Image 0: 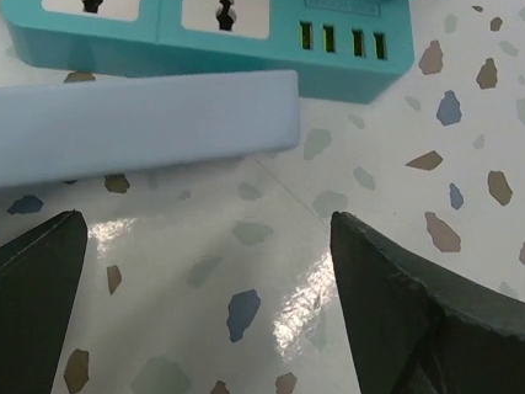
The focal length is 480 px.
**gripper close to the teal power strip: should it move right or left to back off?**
right

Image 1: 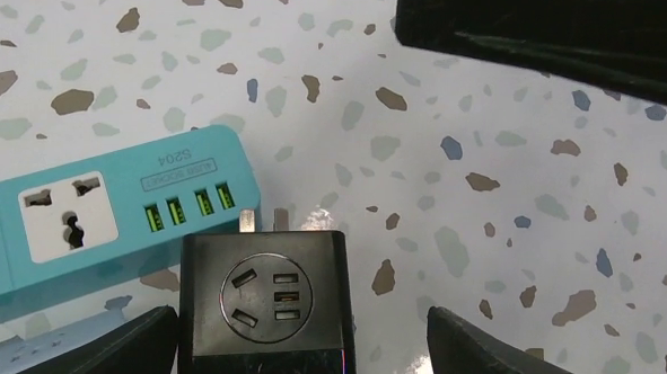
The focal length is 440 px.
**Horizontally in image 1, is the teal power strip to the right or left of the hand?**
left

